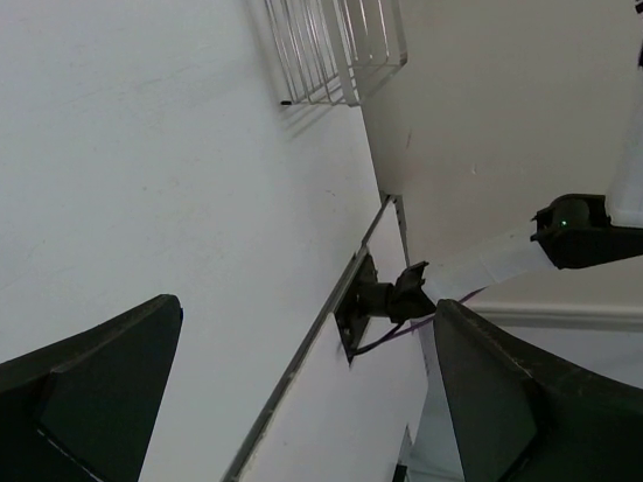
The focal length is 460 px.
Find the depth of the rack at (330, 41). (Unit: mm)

521

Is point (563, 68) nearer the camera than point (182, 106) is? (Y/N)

N

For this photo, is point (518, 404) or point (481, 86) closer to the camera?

point (518, 404)

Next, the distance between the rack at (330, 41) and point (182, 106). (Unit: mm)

189

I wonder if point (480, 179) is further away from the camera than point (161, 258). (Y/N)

Y

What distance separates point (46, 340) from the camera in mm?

313

